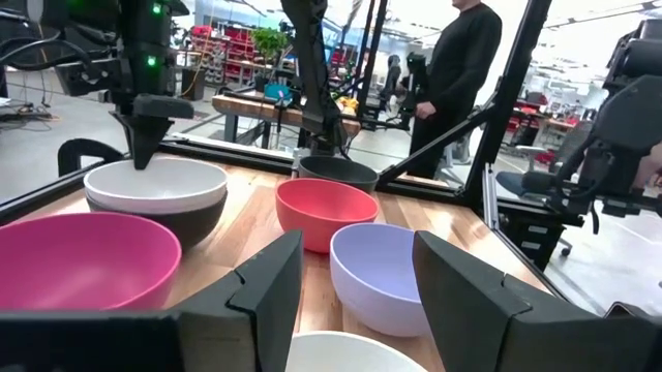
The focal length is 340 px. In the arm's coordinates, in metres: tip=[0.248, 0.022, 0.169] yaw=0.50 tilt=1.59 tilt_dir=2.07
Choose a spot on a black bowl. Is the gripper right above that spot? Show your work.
Black bowl: at (178, 221)
Where the gripper would land: below the image
Gap right in the image ≈ -0.154 m
Gap up in the image ≈ 0.224 m
Image right, in the arm's axes = (cos(yaw), sin(yaw)) = (cos(0.50), sin(0.50)) = (0.878, 0.479)
Image up, in the arm's axes = (-sin(yaw), cos(yaw)) = (-0.479, 0.878)
Move = gap right × image right + gap up × image up = -0.154 × (0.878, 0.479) + 0.224 × (-0.479, 0.878) = (-0.243, 0.123) m
Goal = tip + move = (0.248, 0.022) + (-0.243, 0.123) = (0.005, 0.145) m
Distance to move = √((-0.243)² + 0.123²) = 0.272 m
Lined up (within 0.02 m)? 0.272 ≥ 0.02, so no
